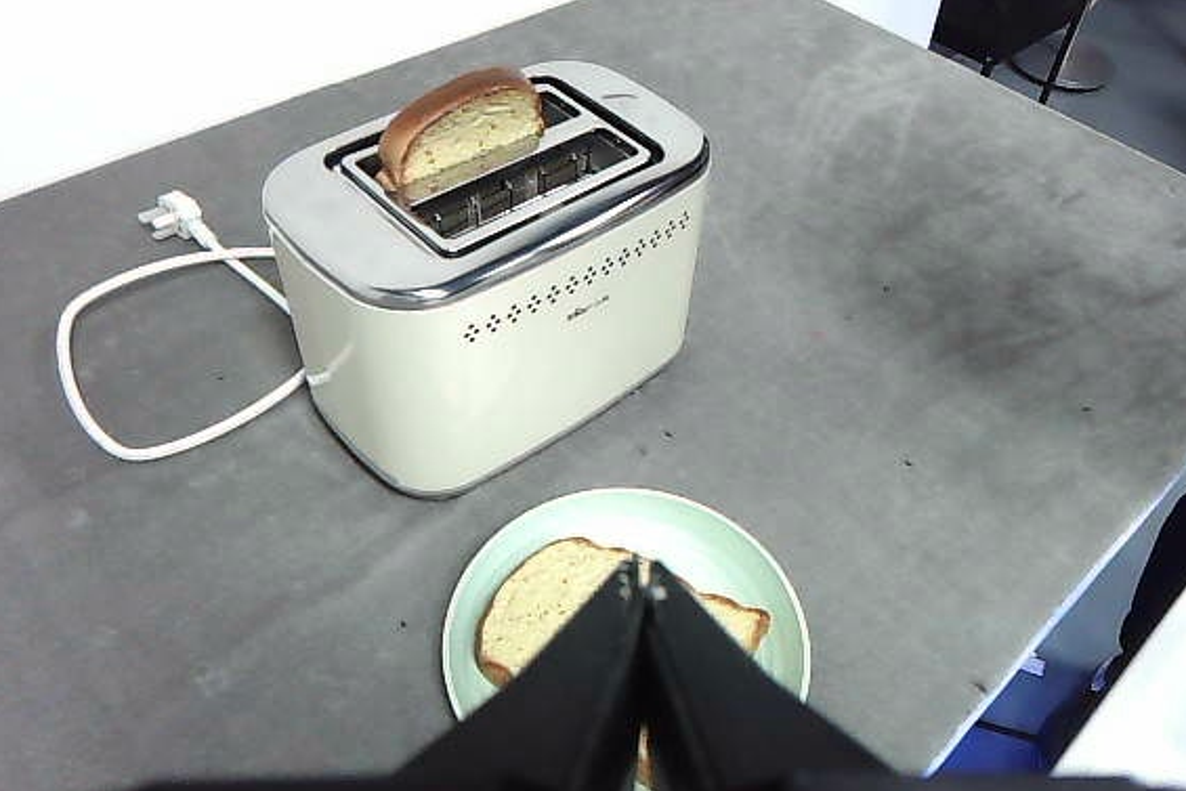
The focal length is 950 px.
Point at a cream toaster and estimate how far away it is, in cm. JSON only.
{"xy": [490, 296], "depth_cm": 48.7}
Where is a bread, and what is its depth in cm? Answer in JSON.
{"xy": [544, 599], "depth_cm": 53.2}
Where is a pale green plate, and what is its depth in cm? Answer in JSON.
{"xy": [742, 567], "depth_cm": 57.4}
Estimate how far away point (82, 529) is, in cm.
56.8
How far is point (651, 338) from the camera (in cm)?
63.5
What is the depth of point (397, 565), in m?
0.567
